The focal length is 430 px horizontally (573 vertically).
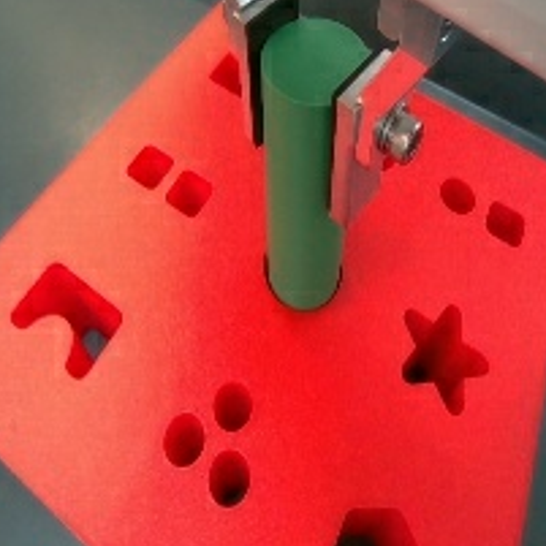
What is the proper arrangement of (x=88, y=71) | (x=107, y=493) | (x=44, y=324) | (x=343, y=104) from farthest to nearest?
(x=88, y=71) → (x=44, y=324) → (x=107, y=493) → (x=343, y=104)

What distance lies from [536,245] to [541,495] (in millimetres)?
92

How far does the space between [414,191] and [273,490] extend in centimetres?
12.9

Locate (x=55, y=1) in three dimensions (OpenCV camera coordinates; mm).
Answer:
(-182, -171, 349)

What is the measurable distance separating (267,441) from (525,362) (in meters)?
0.112

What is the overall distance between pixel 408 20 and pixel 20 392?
165 mm

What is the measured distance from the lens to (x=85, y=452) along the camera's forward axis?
6.18 inches

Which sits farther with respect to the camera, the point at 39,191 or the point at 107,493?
the point at 39,191

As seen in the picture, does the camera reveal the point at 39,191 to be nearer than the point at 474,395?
No

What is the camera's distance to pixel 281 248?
0.160 meters

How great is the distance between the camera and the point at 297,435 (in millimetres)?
162

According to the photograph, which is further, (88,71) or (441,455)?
(88,71)

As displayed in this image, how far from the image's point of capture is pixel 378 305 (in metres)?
0.185

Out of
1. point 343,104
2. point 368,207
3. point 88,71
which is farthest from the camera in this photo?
point 88,71

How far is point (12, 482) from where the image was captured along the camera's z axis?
20.0 centimetres

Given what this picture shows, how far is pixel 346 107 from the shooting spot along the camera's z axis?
0.108 m

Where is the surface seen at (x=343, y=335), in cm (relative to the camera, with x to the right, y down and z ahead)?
(3.0, 2.0, 17.9)

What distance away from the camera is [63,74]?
1.030ft

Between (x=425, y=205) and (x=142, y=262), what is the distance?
137 mm

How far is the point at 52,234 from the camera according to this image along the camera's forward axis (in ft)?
0.638

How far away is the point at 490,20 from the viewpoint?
0.223 ft

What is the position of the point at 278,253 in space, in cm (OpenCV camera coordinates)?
(0.2, -0.6, 16.4)

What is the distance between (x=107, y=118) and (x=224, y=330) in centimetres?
18.3
